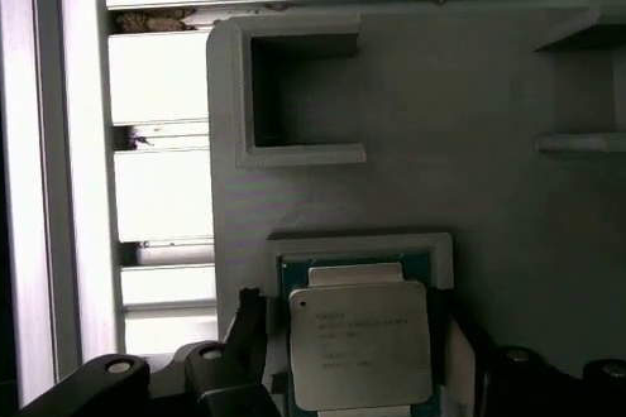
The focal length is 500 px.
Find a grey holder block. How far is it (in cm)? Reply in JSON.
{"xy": [288, 67], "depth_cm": 16.6}
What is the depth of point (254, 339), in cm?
12.8
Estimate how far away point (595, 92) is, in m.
0.167
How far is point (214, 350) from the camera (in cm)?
11.8
